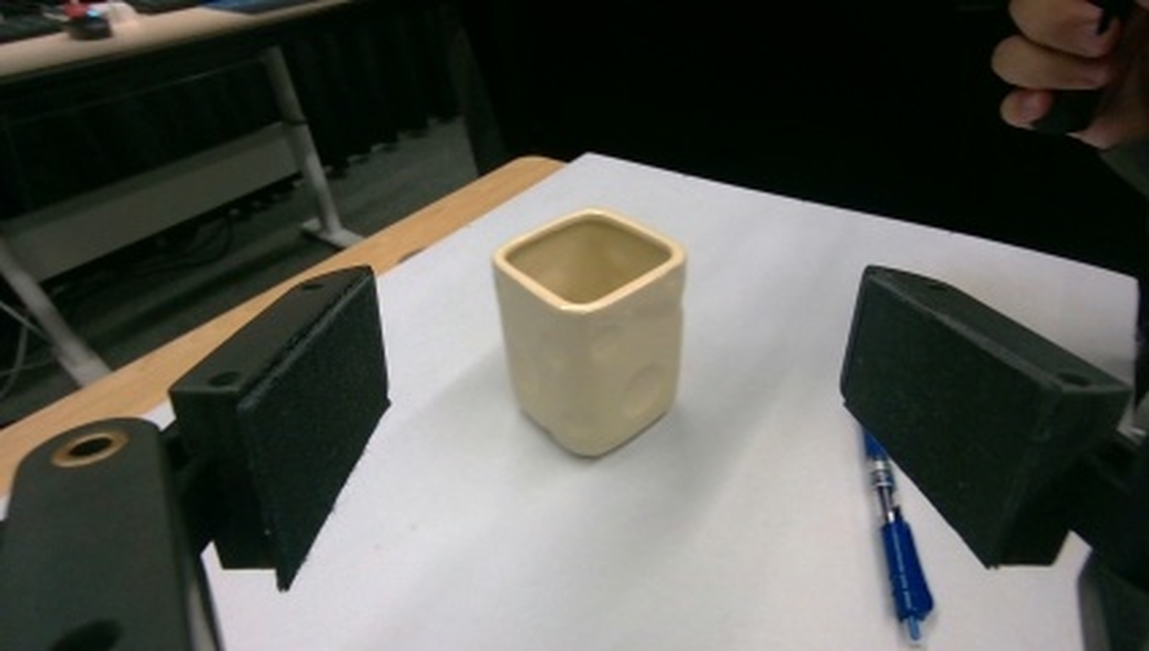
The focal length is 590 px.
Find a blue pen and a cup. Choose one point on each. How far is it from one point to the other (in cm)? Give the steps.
Blue pen: at (906, 576), depth ≈ 25.5 cm
Cup: at (592, 272), depth ≈ 35.3 cm
Gap in the image plane ≈ 19.5 cm
Depth gap = 35.3 - 25.5 = 9.8 cm
Distance = √(gap in the image plane² + depth gap²) = √(19.5² + 9.8²) = 21.8 cm
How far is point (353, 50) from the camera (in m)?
2.241
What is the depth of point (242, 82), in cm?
194.2
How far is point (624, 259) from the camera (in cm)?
33.5
